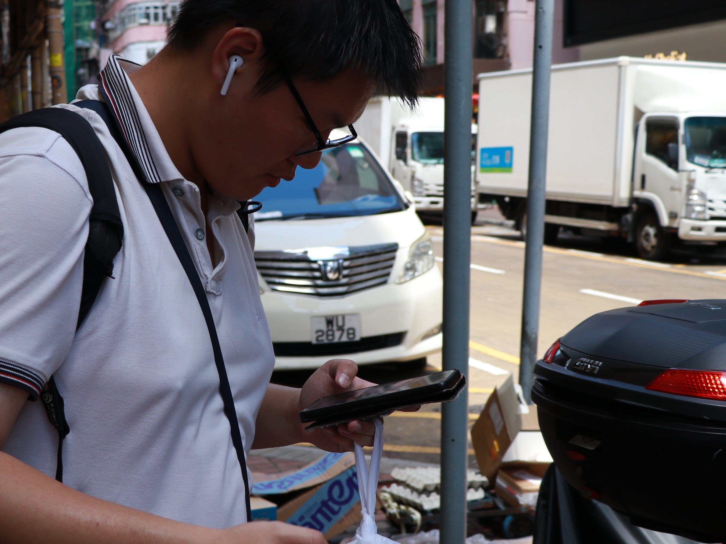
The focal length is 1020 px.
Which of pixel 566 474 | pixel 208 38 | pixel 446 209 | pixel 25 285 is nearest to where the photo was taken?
pixel 25 285

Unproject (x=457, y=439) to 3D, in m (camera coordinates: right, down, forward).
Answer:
(0.27, 0.49, 2.99)

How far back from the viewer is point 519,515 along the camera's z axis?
178 inches

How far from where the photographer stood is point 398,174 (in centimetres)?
2421

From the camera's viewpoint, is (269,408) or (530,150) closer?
(269,408)

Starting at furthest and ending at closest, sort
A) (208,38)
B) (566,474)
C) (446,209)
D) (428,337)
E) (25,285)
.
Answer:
(428,337), (446,209), (566,474), (208,38), (25,285)

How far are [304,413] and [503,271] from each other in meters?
14.0

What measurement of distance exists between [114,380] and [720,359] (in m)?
1.11

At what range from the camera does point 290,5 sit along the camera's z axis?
129 centimetres

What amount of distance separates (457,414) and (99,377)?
187 centimetres

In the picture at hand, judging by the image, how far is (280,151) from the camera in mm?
1383

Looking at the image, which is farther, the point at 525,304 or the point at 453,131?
the point at 525,304

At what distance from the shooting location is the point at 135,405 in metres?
1.23

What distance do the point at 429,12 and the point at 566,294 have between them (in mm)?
25395

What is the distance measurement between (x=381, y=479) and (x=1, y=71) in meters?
33.6

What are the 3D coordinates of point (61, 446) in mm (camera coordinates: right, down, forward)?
(-362, 210, 1205)

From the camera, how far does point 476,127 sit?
25.1 meters

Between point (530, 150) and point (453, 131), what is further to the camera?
point (530, 150)

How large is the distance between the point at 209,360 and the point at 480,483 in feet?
12.5

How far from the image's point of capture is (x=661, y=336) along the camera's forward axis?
1933 millimetres

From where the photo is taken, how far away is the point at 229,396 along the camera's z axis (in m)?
1.37

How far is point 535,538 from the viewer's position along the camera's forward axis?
9.47 ft

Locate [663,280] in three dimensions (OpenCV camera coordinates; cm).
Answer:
(412, 12, 1445)
